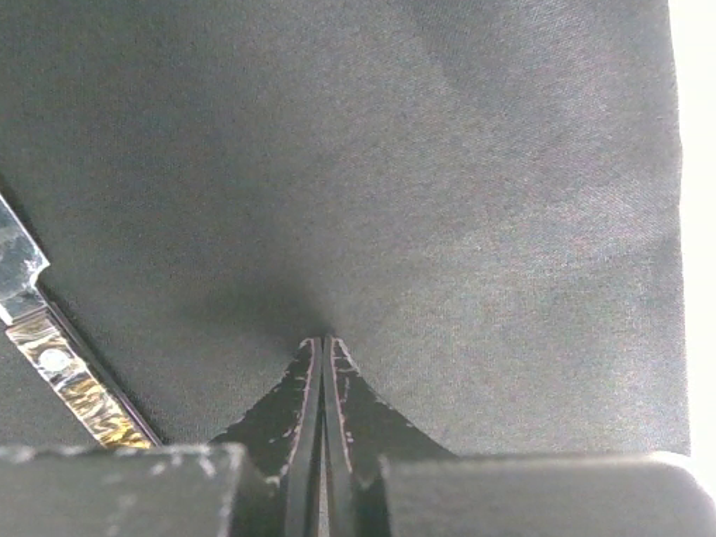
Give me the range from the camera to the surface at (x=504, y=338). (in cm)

I'd say 15.4 centimeters.

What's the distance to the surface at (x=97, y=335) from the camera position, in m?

That's 0.129 meters.

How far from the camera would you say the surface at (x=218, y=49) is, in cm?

Roughly 10.7 centimeters from the viewpoint.

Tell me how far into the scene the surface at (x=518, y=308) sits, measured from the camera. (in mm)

150 millimeters, roughly.

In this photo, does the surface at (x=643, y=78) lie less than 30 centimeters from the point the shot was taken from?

yep

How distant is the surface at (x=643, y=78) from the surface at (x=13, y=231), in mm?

142 millimeters

